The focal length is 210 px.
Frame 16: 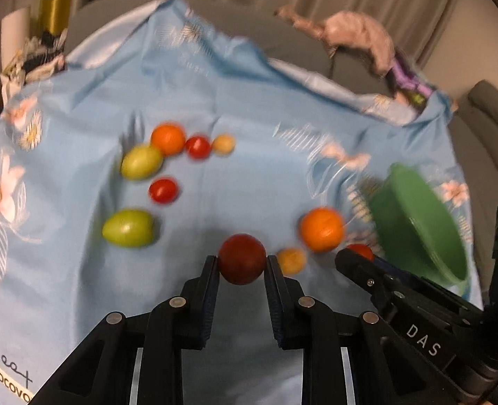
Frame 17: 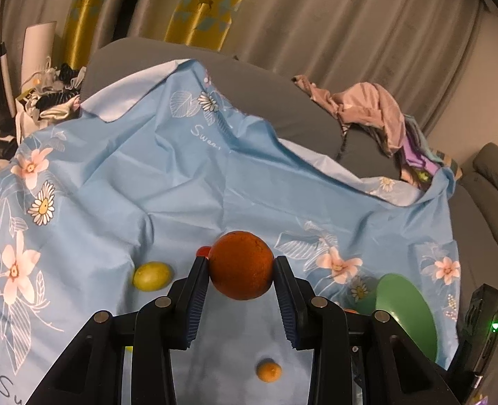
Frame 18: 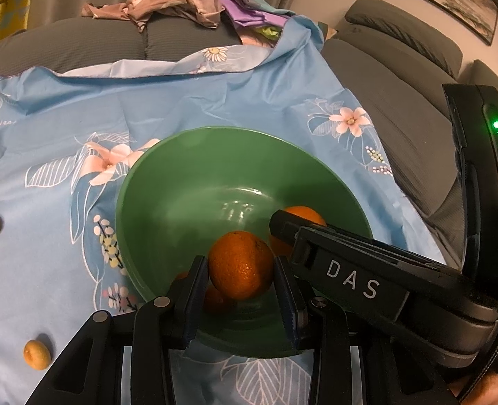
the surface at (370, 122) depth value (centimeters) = 47.8
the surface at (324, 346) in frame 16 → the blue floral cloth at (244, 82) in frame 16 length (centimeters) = 52.3
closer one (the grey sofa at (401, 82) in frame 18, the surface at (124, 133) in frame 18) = surface at (124, 133) in frame 18
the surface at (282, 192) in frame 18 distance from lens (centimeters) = 25.1
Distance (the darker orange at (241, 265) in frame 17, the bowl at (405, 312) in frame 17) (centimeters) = 40.0
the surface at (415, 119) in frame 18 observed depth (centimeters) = 50.3
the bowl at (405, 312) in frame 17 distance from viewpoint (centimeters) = 29.3
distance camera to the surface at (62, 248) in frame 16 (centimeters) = 12.8
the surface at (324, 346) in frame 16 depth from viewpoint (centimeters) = 5.4
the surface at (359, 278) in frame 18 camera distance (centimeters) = 5.6
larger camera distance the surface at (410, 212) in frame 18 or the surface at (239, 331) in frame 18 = surface at (410, 212) in frame 18
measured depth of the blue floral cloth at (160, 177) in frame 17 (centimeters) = 34.9
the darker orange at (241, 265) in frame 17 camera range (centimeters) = 10.9
